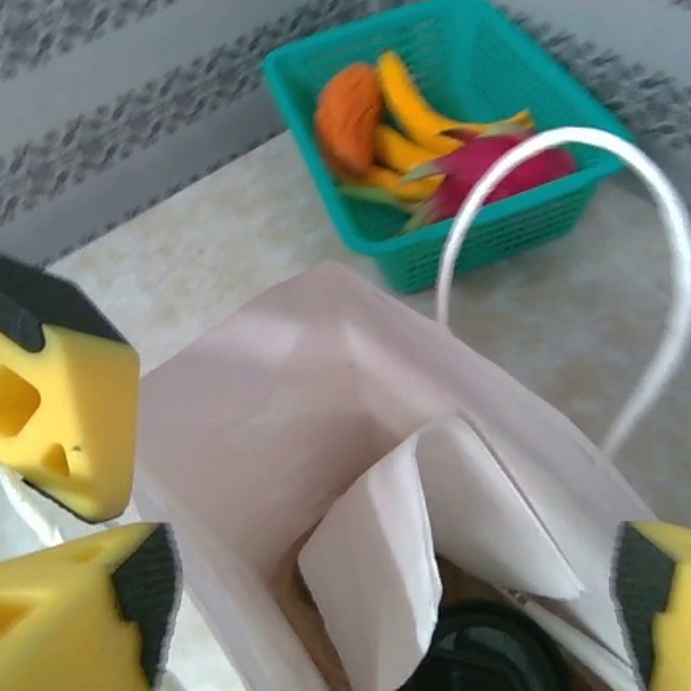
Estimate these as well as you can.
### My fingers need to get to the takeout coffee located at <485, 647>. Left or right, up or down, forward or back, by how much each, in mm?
44 millimetres right, then 196 millimetres down, then 127 millimetres forward.

